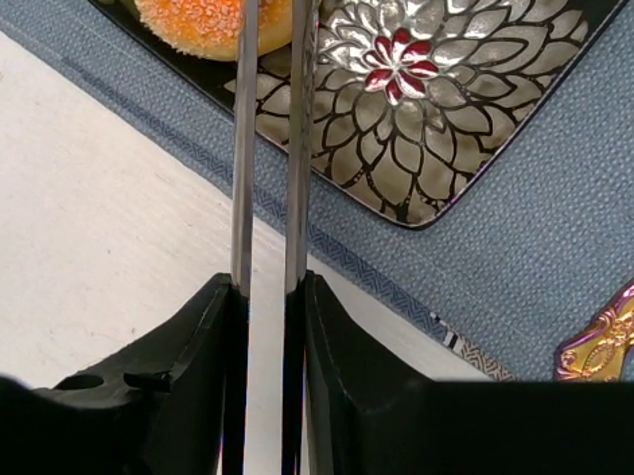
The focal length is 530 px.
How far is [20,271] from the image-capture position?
268mm

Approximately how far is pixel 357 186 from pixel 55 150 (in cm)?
15.5

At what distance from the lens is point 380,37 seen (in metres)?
0.21

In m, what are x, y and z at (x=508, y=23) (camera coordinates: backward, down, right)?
(-0.201, -0.081, 0.072)

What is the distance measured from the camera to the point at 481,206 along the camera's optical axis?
0.721 feet

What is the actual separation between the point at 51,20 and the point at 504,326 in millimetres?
250

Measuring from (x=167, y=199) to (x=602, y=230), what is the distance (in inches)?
7.42

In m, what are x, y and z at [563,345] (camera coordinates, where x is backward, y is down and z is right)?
(-0.223, 0.045, 0.102)

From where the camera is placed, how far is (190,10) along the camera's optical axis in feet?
0.62

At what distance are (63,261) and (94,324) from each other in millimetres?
36

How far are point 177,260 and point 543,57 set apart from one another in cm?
17.8

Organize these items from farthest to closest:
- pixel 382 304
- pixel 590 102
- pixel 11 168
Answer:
1. pixel 11 168
2. pixel 382 304
3. pixel 590 102

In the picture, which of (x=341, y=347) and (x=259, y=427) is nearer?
(x=341, y=347)

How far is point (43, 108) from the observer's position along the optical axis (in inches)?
9.95

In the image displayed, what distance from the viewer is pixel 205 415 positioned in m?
0.10

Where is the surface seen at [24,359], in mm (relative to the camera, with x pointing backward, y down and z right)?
(-276, 66, -158)

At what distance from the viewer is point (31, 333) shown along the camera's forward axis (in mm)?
273

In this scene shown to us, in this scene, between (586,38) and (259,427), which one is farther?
(259,427)

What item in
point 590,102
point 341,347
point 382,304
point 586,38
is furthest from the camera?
point 382,304

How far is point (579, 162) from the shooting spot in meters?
0.21

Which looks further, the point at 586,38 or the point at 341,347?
the point at 586,38

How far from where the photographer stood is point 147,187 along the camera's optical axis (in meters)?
0.25

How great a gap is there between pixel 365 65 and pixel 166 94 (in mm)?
91
